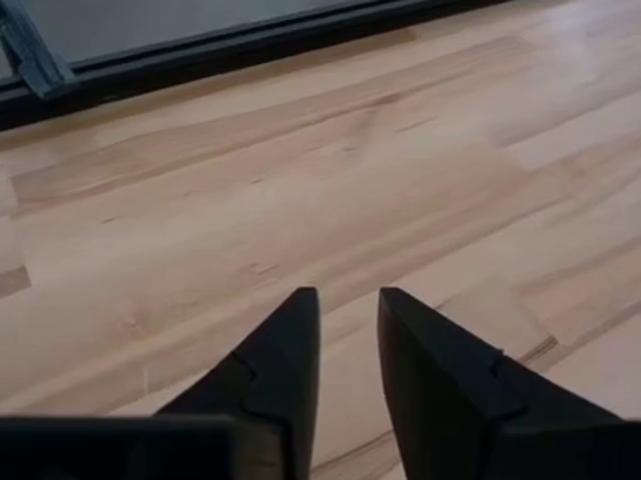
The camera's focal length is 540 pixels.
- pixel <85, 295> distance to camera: 23.8 cm
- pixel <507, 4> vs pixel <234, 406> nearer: pixel <234, 406>
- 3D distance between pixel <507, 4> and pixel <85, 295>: 40.6 cm
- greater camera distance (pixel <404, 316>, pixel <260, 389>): pixel <404, 316>
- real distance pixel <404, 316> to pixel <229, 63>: 29.7 cm
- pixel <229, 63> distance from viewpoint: 34.6 cm
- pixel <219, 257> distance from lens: 25.9 cm
